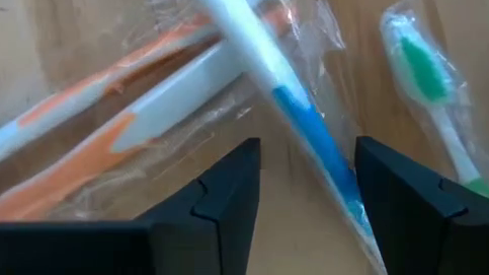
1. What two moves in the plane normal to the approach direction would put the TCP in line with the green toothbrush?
right by 3.5 centimeters; up by 2.3 centimeters
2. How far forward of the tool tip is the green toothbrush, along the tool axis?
around 0.5 centimeters
